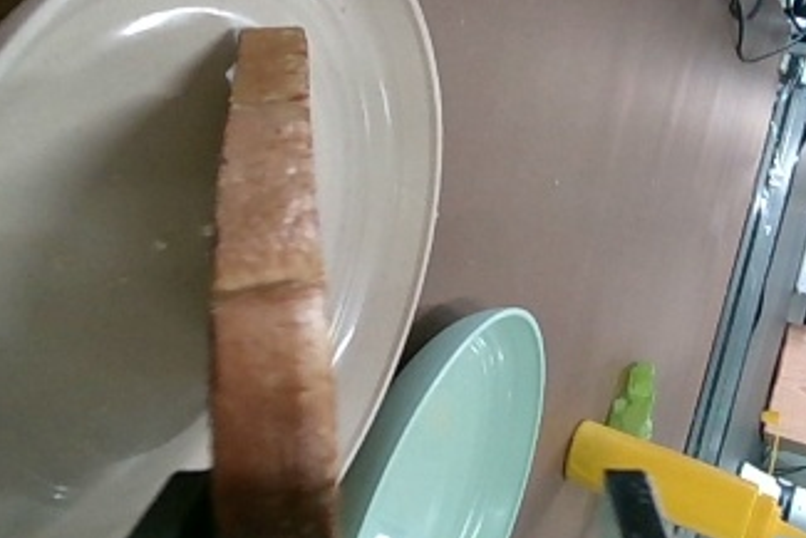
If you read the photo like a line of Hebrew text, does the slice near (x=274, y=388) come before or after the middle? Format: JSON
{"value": "after"}
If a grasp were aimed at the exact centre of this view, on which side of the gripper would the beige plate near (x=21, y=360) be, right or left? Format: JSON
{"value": "left"}
